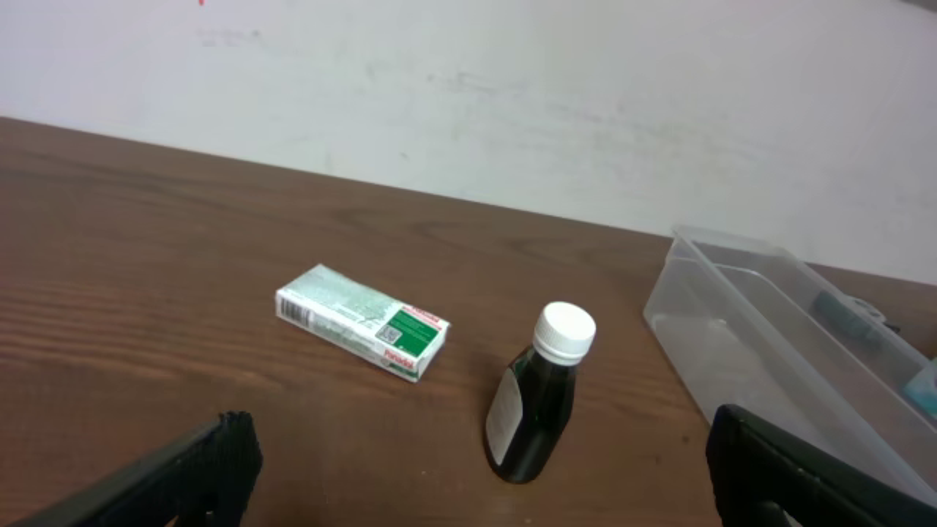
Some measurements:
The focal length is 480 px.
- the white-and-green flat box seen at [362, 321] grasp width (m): 0.049
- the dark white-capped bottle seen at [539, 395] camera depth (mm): 258
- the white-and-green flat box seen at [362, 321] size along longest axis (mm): 124
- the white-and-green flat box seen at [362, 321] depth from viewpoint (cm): 33.8
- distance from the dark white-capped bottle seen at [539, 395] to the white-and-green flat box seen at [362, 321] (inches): 5.6
